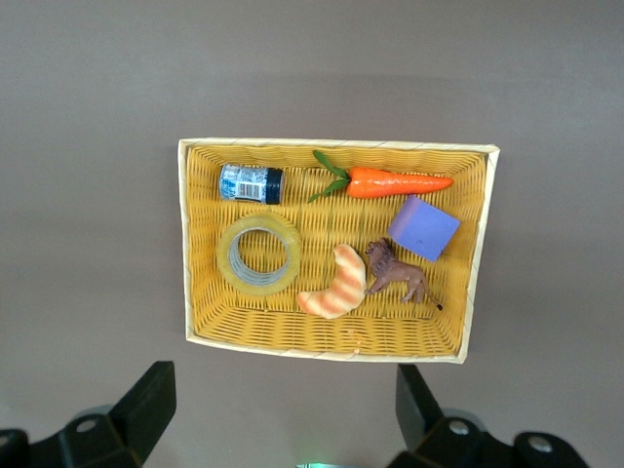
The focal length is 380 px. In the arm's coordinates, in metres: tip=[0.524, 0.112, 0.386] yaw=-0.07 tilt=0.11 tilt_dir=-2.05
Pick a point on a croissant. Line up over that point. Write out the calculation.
Croissant: at (330, 302)
Where the gripper would land: (315, 219)
Offset right in the picture ≈ 0.020 m
Offset up in the picture ≈ -0.112 m
Picture right, in the arm's axes = (cos(yaw), sin(yaw)) = (cos(-0.07), sin(-0.07)) = (0.998, -0.070)
Picture up, in the arm's axes = (-sin(yaw), cos(yaw)) = (0.070, 0.998)
Move = offset right × picture right + offset up × picture up = 0.020 × (0.998, -0.070) + (-0.112) × (0.070, 0.998) = (0.012, -0.113) m
New position = tip + move = (0.524, 0.112) + (0.012, -0.113) = (0.536, -0.001) m
Length of the move = √(0.012² + (-0.113)²) = 0.114 m
Lined up before moving (within 0.02 m)? 0.114 ≥ 0.02, so no
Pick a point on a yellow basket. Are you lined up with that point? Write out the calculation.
Yellow basket: at (386, 331)
Where the gripper would land: (315, 219)
Offset right in the picture ≈ 0.101 m
Offset up in the picture ≈ -0.157 m
Picture right, in the arm's axes = (cos(yaw), sin(yaw)) = (cos(-0.07), sin(-0.07)) = (0.998, -0.070)
Picture up, in the arm's axes = (-sin(yaw), cos(yaw)) = (0.070, 0.998)
Move = offset right × picture right + offset up × picture up = 0.101 × (0.998, -0.070) + (-0.157) × (0.070, 0.998) = (0.090, -0.164) m
New position = tip + move = (0.524, 0.112) + (0.090, -0.164) = (0.614, -0.052) m
Length of the move = √(0.090² + (-0.164)²) = 0.187 m
Lined up (within 0.02 m)? 0.187 ≥ 0.02, so no
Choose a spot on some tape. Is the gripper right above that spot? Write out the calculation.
Tape: at (250, 282)
Where the gripper would land: (315, 219)
Offset right in the picture ≈ -0.090 m
Offset up in the picture ≈ -0.078 m
Picture right, in the arm's axes = (cos(yaw), sin(yaw)) = (cos(-0.07), sin(-0.07)) = (0.998, -0.070)
Picture up, in the arm's axes = (-sin(yaw), cos(yaw)) = (0.070, 0.998)
Move = offset right × picture right + offset up × picture up = -0.090 × (0.998, -0.070) + (-0.078) × (0.070, 0.998) = (-0.095, -0.072) m
New position = tip + move = (0.524, 0.112) + (-0.095, -0.072) = (0.429, 0.040) m
Length of the move = √((-0.095)² + (-0.072)²) = 0.119 m
Lined up (within 0.02 m)? 0.119 ≥ 0.02, so no
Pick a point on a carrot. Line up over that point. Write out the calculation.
Carrot: at (365, 182)
Where the gripper would land: (315, 219)
Offset right in the picture ≈ 0.064 m
Offset up in the picture ≈ 0.056 m
Picture right, in the arm's axes = (cos(yaw), sin(yaw)) = (cos(-0.07), sin(-0.07)) = (0.998, -0.070)
Picture up, in the arm's axes = (-sin(yaw), cos(yaw)) = (0.070, 0.998)
Move = offset right × picture right + offset up × picture up = 0.064 × (0.998, -0.070) + 0.056 × (0.070, 0.998) = (0.068, 0.051) m
New position = tip + move = (0.524, 0.112) + (0.068, 0.051) = (0.592, 0.163) m
Length of the move = √(0.068² + 0.051²) = 0.085 m
Lined up before moving (within 0.02 m)? 0.085 ≥ 0.02, so no
